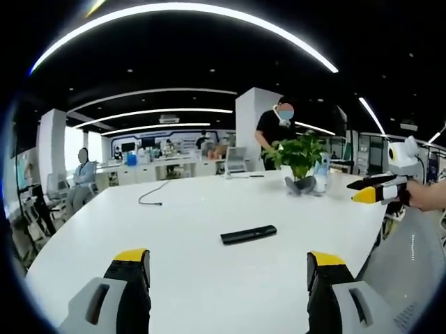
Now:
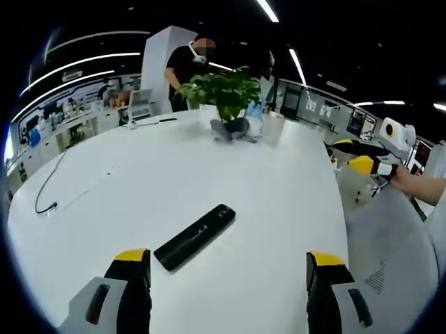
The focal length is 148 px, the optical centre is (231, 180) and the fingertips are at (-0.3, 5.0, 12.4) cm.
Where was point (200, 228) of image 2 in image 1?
[253, 232]
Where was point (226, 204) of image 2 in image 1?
[273, 226]
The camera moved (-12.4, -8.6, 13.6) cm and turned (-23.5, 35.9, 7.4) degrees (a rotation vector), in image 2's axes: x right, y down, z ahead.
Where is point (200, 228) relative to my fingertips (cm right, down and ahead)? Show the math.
Same point in image 1: (253, 232)
Lens distortion: small
With the camera's turn undone = (253, 232) rotated by (23.5, -35.9, -7.4) degrees = (158, 173)
Parallax in y = 173 - 228 = -55 px
Pixels from centre = 173 - 180 = -7 px
Depth = (focal length * move down - pixels from centre * move ahead) / parallax = (148 * (-8.6) - (-7) * 13.6) / (-55) = (-1272.8 - (-95.2)) / (-55) = -1177.6 / (-55) = 21.4 cm
Right of the camera ≈ -4.7 cm
Down from the camera ≈ 7.3 cm
Offset = (right, down, depth) - fingertips = (-4.7, 7.3, 21.4) - (-0.3, 5.0, 12.4) = (-4.4, 2.3, 9.0) cm
If I closed now, would that point be between the fingertips? no
